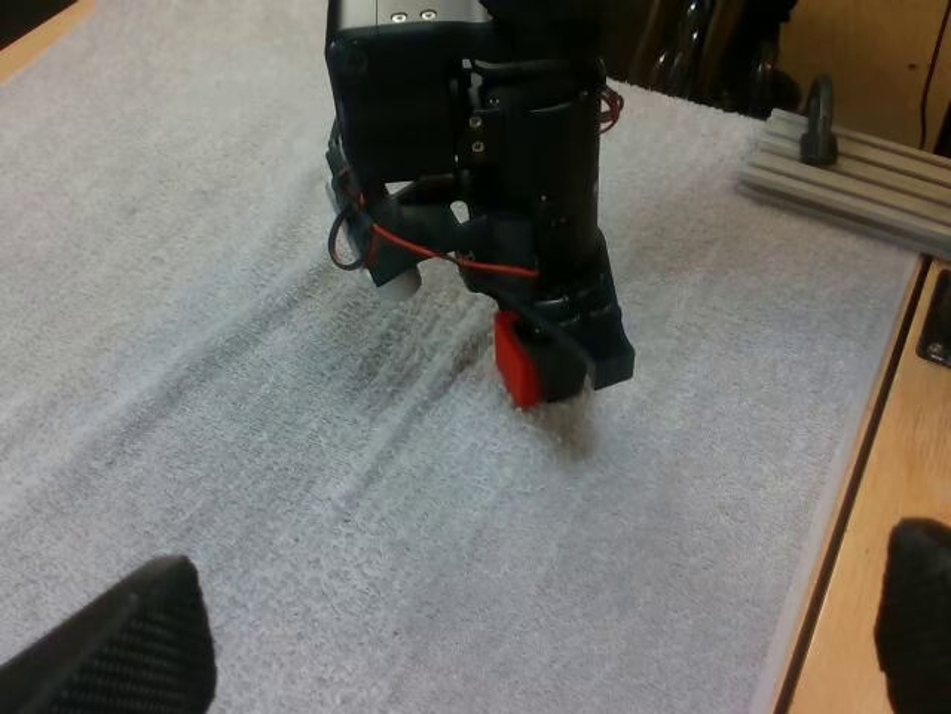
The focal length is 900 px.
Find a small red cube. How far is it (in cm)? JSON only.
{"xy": [528, 365], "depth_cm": 46.6}
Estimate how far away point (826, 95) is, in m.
0.65
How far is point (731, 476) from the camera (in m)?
0.48
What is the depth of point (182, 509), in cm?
47.9
